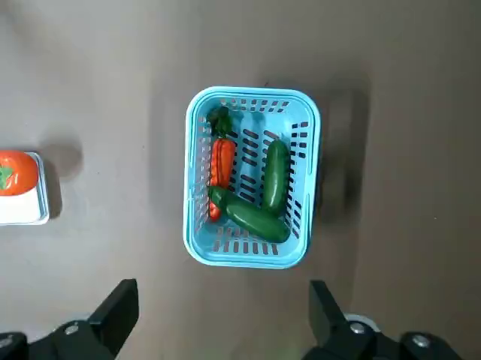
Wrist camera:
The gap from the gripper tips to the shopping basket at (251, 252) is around 33.3 cm.
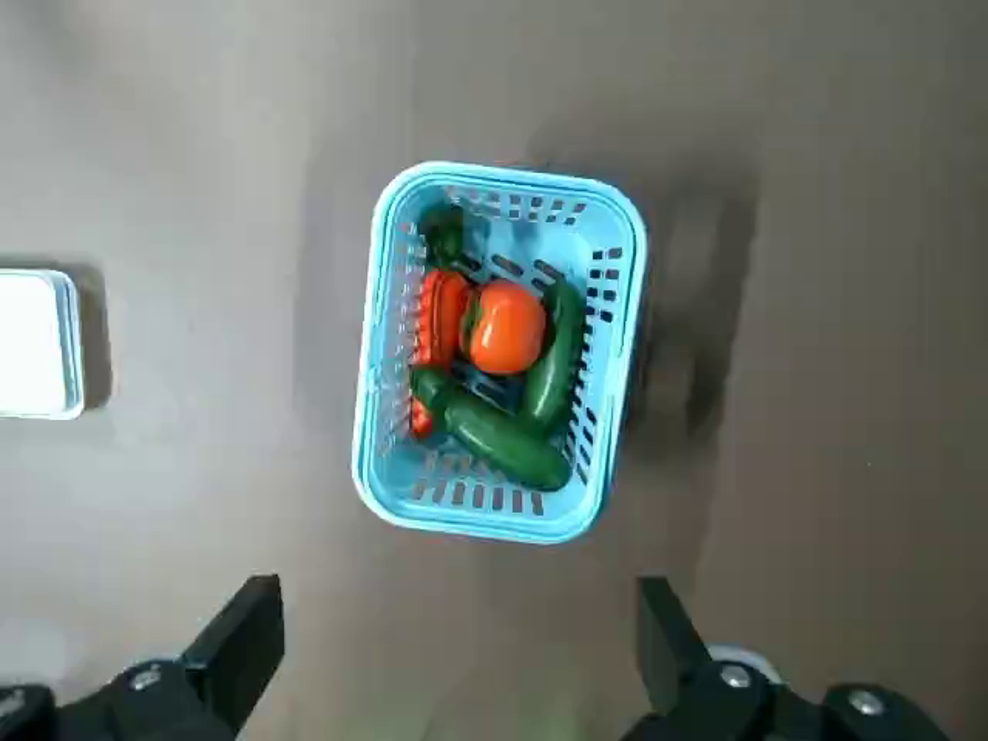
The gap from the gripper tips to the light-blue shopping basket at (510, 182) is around 33.3 cm.
